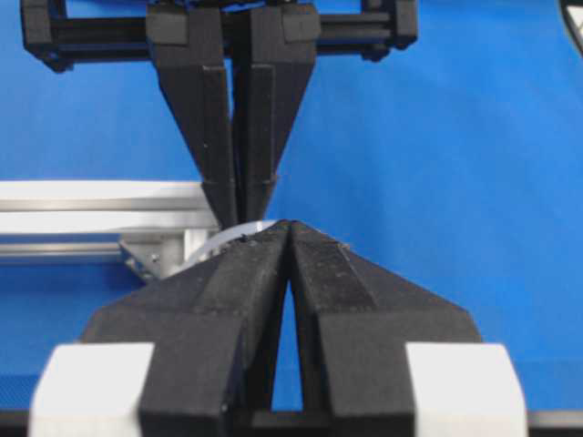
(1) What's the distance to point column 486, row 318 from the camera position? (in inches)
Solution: I'd estimate 11.4in.
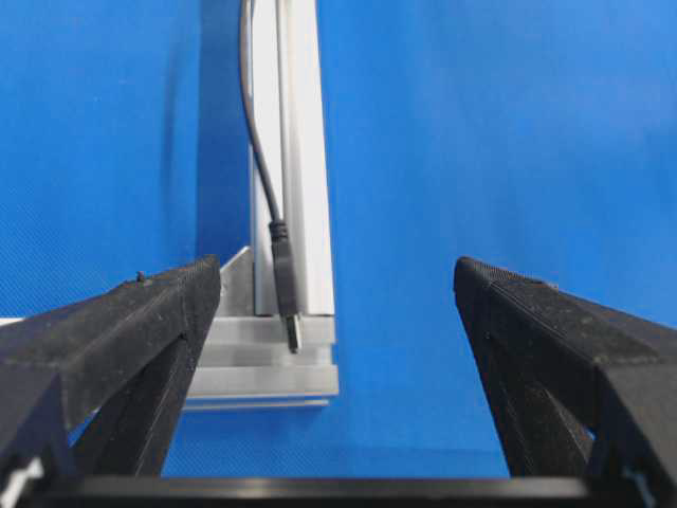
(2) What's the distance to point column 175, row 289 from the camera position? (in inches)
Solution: I'd estimate 4.8in.
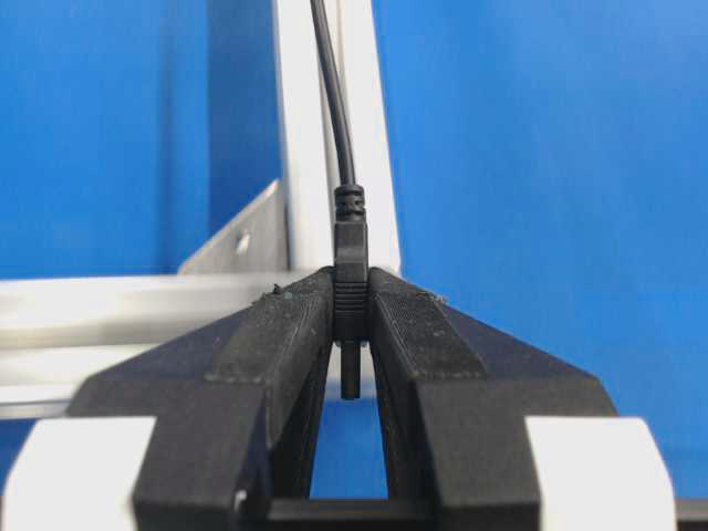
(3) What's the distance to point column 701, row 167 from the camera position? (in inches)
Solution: I'd estimate 10.1in.
